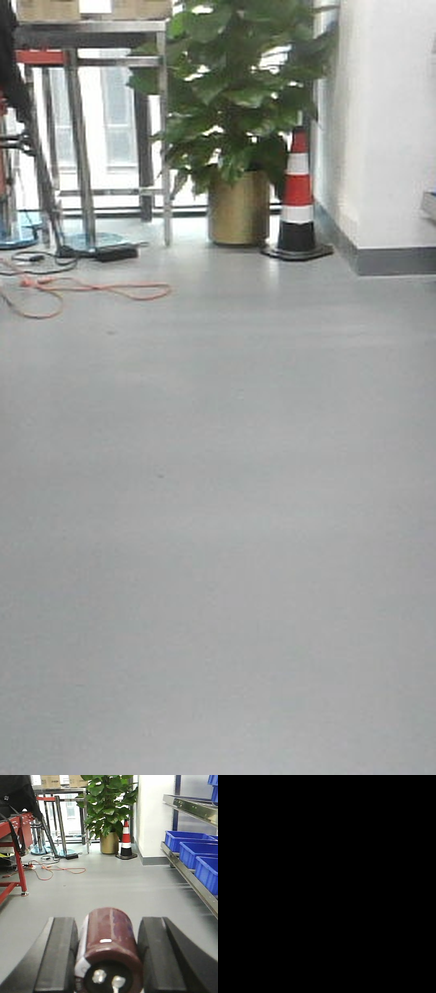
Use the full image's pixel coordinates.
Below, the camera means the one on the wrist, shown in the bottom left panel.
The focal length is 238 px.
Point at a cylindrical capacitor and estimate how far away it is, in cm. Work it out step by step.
Position in the image: (110, 949)
Endpoints: (78, 950), (137, 950)
Apparent size = 137 − 78 = 59 px
Actual size ≈ 2.3 cm
Distance = focal length × actual size ÷ apparent size = 238 × 2.3 ÷ 59 = 9.3 cm
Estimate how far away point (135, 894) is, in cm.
229.3
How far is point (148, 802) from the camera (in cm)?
269.3
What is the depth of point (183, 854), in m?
2.14
